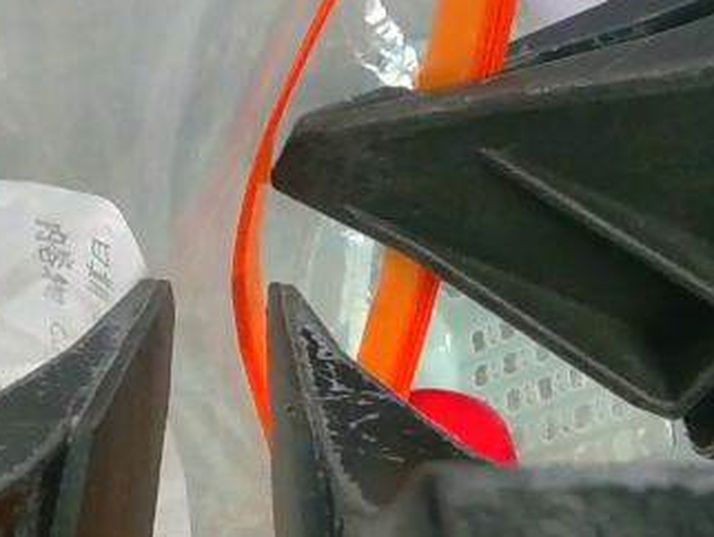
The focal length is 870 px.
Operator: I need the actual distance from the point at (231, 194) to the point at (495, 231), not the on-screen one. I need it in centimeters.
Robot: 37.8 cm.
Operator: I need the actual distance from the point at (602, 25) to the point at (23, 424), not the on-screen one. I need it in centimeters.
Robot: 11.1 cm.
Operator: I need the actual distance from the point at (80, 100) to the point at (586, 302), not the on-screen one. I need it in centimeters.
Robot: 39.2 cm.
